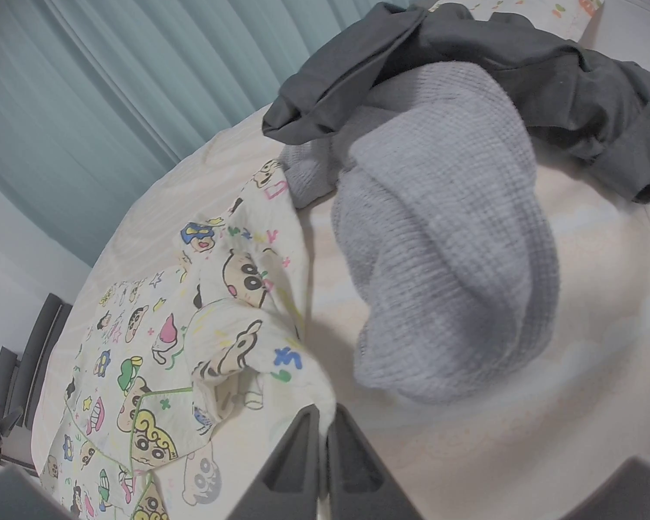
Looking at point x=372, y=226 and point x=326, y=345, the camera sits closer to point x=372, y=226.
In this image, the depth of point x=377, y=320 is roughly 7 centimetres.
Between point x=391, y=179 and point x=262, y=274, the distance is 10 centimetres.
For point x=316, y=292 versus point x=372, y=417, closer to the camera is point x=372, y=417.
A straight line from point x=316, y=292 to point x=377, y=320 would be 8 centimetres long.
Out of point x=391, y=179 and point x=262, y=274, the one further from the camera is point x=262, y=274.
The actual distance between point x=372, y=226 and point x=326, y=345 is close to 7 centimetres.
